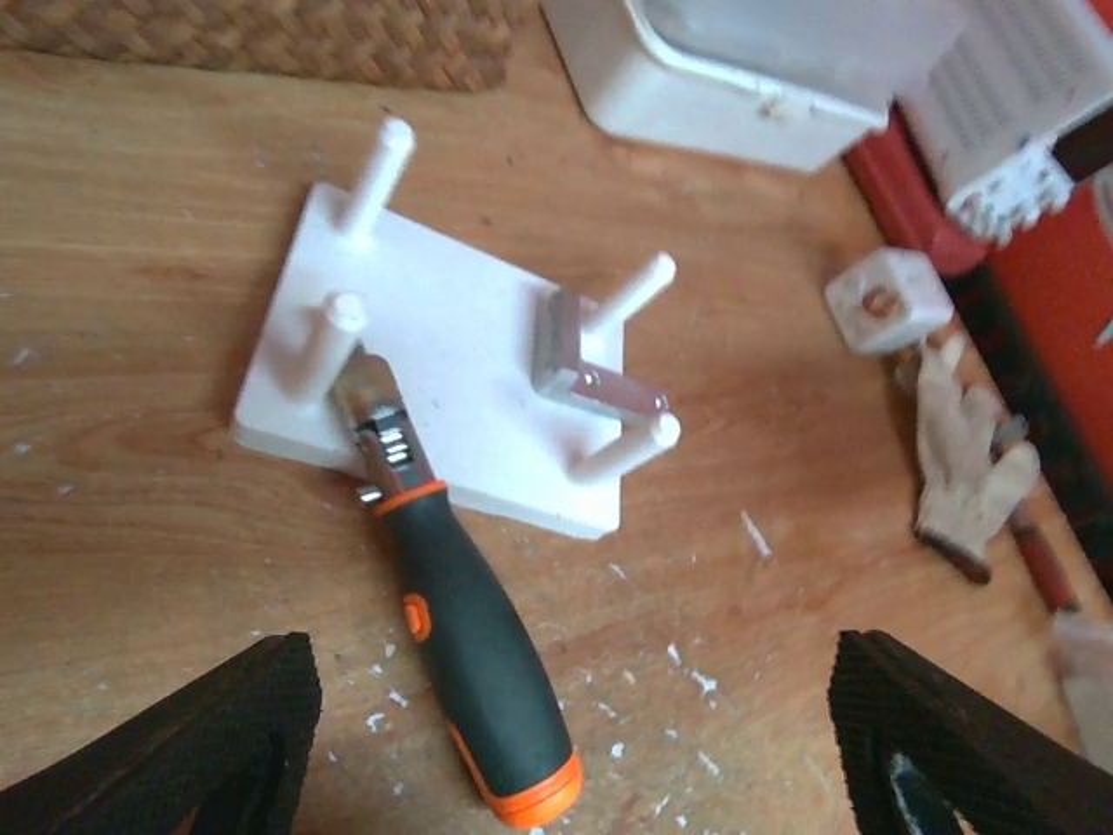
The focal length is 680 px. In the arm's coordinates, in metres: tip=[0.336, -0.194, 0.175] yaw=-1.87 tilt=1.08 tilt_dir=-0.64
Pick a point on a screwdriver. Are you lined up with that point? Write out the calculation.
Screwdriver: at (484, 668)
Spot straight below the gripper: (312, 752)
Error right in the picture ≈ 0.043 m
Error up in the picture ≈ 0.025 m
Picture right, in the arm's axes = (cos(yaw), sin(yaw)) = (cos(-1.87), sin(-1.87)) = (-0.295, -0.956)
Picture up, in the arm's axes = (-sin(yaw), cos(yaw)) = (0.956, -0.295)
Move = error right × picture right + error up × picture up = 0.043 × (-0.295, -0.956) + 0.025 × (0.956, -0.295) = (0.011, -0.048) m
Goal = tip + move = (0.336, -0.194) + (0.011, -0.048) = (0.347, -0.242) m
Length of the move = √(0.011² + (-0.048)²) = 0.049 m
Lined up (within 0.02 m)? 0.049 ≥ 0.02, so no
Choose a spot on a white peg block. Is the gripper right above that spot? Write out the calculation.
White peg block: at (644, 442)
Spot straight below the gripper: (312, 752)
Error right in the picture ≈ 0.087 m
Error up in the picture ≈ 0.107 m
Picture right, in the arm's axes = (cos(yaw), sin(yaw)) = (cos(-1.87), sin(-1.87)) = (-0.295, -0.956)
Picture up, in the arm's axes = (-sin(yaw), cos(yaw)) = (0.956, -0.295)
Move = error right × picture right + error up × picture up = 0.087 × (-0.295, -0.956) + 0.107 × (0.956, -0.295) = (0.077, -0.115) m
Goal = tip + move = (0.336, -0.194) + (0.077, -0.115) = (0.413, -0.309) m
Length of the move = √(0.077² + (-0.115)²) = 0.138 m
Lined up (within 0.02 m)? 0.138 ≥ 0.02, so no
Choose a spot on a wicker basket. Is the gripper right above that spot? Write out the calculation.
Wicker basket: at (442, 44)
Spot straight below the gripper: (312, 752)
Error right in the picture ≈ -0.010 m, ignoring height (the point only appears right of the landing spot because of the viewpoint)
Error up in the picture ≈ 0.306 m
Picture right, in the arm's axes = (cos(yaw), sin(yaw)) = (cos(-1.87), sin(-1.87)) = (-0.295, -0.956)
Picture up, in the arm's axes = (-sin(yaw), cos(yaw)) = (0.956, -0.295)
Move = error right × picture right + error up × picture up = -0.010 × (-0.295, -0.956) + 0.306 × (0.956, -0.295) = (0.295, -0.081) m
Goal = tip + move = (0.336, -0.194) + (0.295, -0.081) = (0.631, -0.275) m
Length of the move = √(0.295² + (-0.081)²) = 0.306 m
Lined up (within 0.02 m)? 0.306 ≥ 0.02, so no
